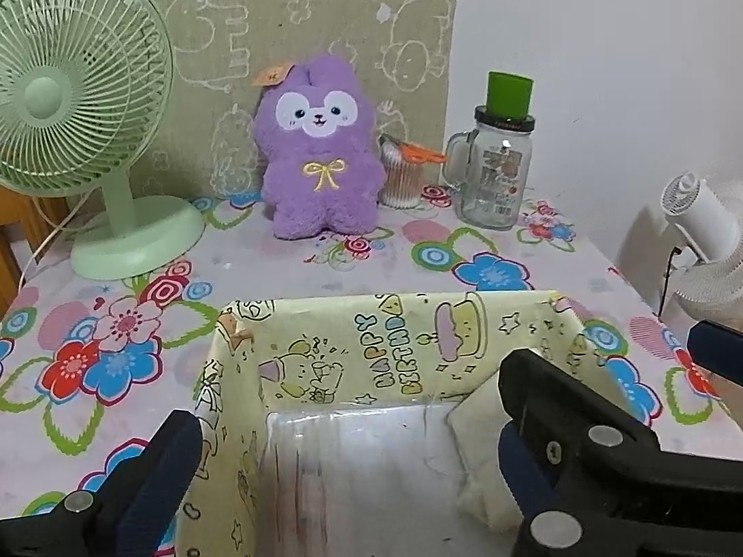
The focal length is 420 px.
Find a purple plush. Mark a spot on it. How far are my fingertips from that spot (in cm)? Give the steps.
Where the fingertips would meet: at (347, 411), depth ≈ 13.1 cm
Purple plush: at (315, 120), depth ≈ 42.8 cm
Forward = object depth - fingertip depth = 42.8 - 13.1 = 29.7 cm
Right of the fingertips ≈ -3.5 cm
Down from the fingertips ≈ -23.3 cm
Straight-line distance = √(forward² + right² + down²) = √(29.7² + (-3.5)² + (-23.3)²) = 37.9 cm
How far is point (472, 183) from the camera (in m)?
0.467
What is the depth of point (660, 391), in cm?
28.7
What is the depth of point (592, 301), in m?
0.384
